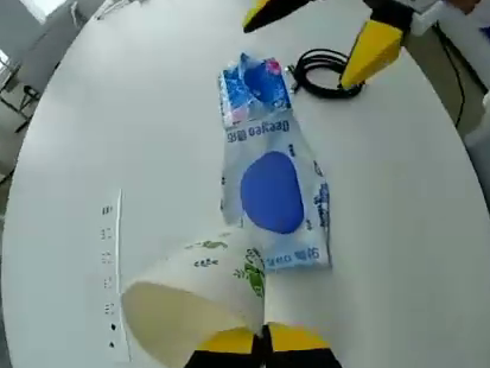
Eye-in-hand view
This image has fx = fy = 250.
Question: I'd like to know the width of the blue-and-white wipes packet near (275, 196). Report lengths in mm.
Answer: Looks like 123mm.

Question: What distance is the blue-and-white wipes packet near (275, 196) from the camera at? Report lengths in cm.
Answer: About 31.2cm.

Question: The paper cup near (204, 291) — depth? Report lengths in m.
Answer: 0.095m, roughly.

